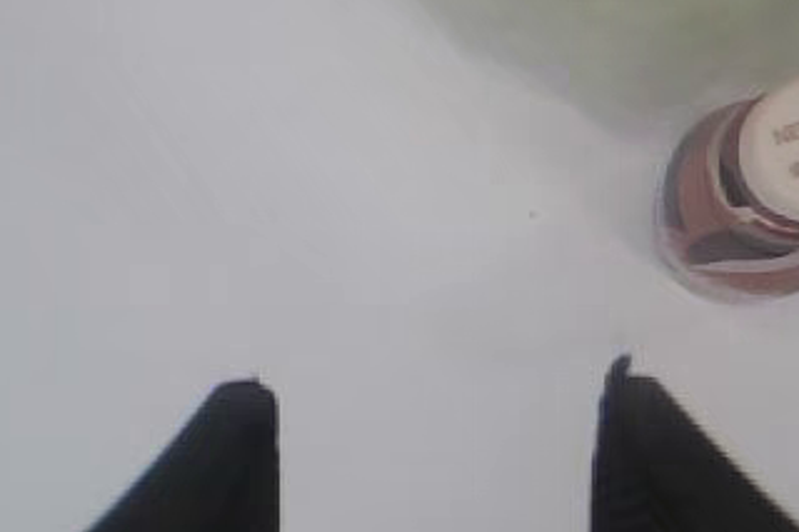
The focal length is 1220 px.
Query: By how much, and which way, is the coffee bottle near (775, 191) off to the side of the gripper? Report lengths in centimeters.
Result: right 7.8
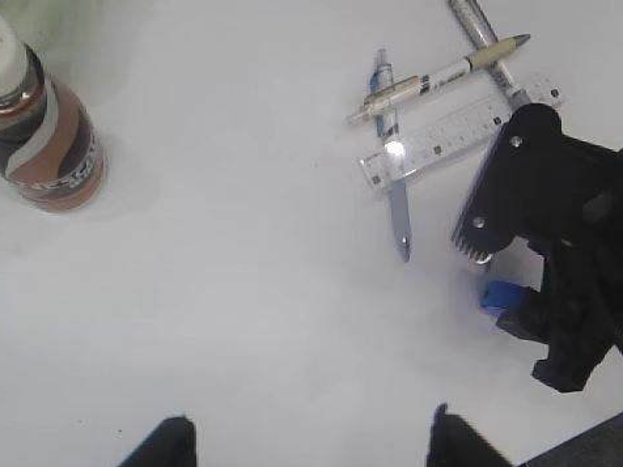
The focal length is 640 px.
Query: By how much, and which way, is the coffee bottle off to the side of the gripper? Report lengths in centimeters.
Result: left 12.6
